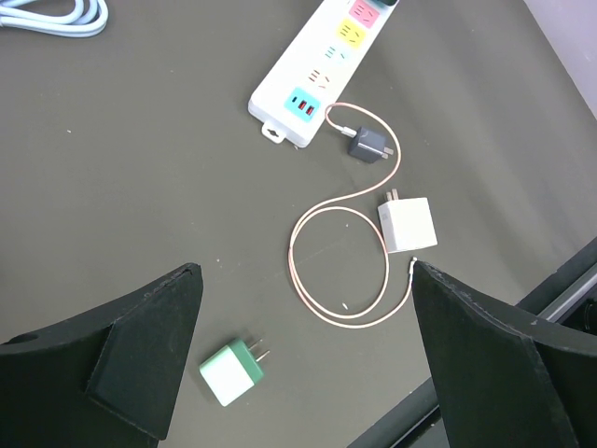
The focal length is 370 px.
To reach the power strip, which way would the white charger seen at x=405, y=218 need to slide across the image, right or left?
Left.
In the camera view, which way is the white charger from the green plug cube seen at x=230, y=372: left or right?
Right.
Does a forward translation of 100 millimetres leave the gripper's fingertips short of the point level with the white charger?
Yes.
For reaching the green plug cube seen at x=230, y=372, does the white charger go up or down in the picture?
Down.
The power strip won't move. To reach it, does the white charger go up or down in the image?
Up.
